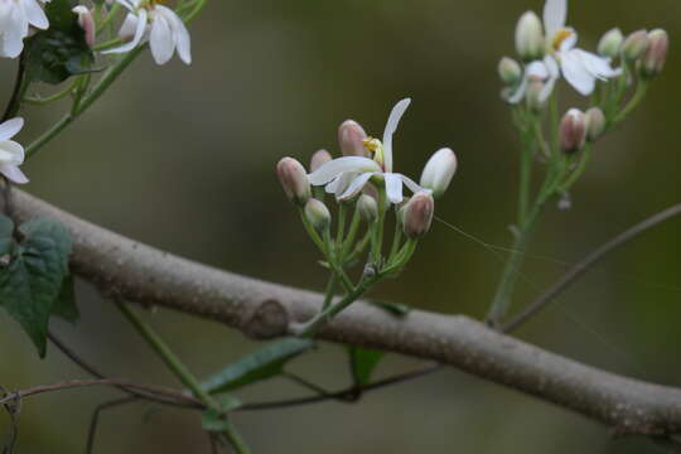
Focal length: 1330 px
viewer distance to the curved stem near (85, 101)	28.0cm.
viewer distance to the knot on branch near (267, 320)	32.9cm.
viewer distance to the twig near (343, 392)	36.8cm.
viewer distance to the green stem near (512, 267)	35.3cm.
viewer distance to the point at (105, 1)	28.3cm.
